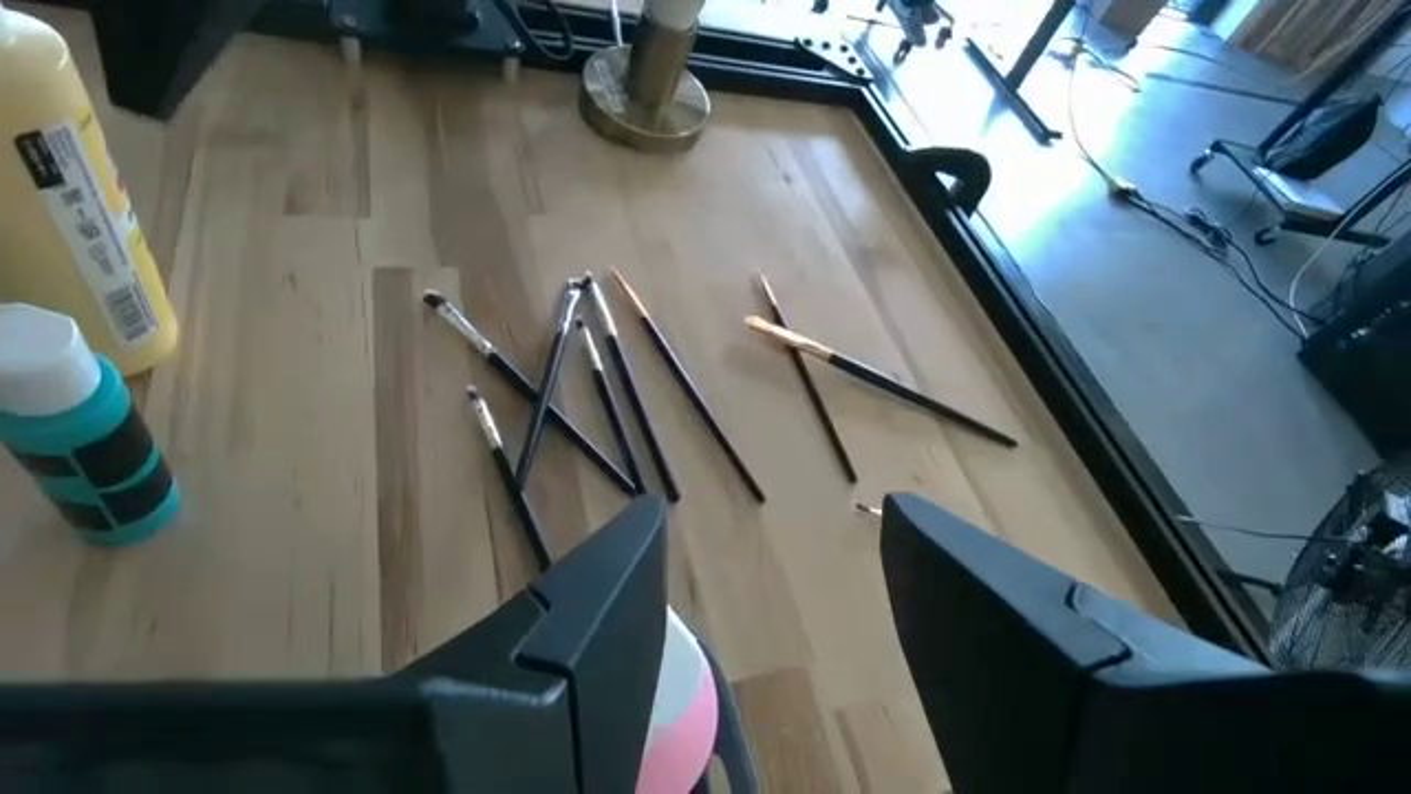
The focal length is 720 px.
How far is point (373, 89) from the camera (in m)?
0.47
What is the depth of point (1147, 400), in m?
1.98
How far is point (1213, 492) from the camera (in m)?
1.82
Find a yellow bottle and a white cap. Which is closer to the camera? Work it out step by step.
Yellow bottle: at (76, 256), depth ≈ 25.3 cm
White cap: at (51, 373), depth ≈ 20.3 cm
Depths: 20.3 < 25.3
Closer: white cap
